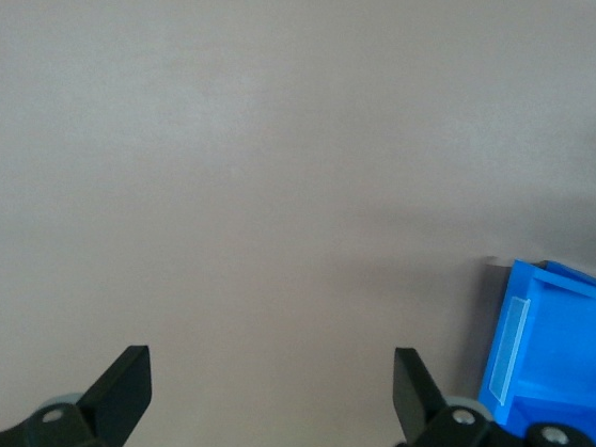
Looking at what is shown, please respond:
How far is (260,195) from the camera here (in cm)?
57.6

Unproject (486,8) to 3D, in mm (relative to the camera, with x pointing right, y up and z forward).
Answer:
(247, 283, 534)

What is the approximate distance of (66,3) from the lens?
0.537 m

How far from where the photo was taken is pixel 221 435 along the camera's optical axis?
0.635 meters

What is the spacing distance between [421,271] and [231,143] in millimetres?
320

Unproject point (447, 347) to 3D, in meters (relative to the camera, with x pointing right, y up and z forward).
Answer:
(0.216, -0.180, 0.599)

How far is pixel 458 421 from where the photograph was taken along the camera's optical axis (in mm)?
104

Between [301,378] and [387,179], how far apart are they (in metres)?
0.317

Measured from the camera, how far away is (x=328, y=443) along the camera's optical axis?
63.2 cm

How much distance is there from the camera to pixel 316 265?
0.589 m

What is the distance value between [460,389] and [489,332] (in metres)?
0.097

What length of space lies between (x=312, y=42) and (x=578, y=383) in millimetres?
610

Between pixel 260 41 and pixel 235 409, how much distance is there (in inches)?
20.91

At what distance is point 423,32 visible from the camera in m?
0.539

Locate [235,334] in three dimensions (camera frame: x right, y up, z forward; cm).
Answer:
(-9.2, -16.3, 60.8)

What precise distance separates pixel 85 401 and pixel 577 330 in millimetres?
659

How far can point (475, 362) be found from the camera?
60.1 cm

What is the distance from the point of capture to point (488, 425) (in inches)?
4.11
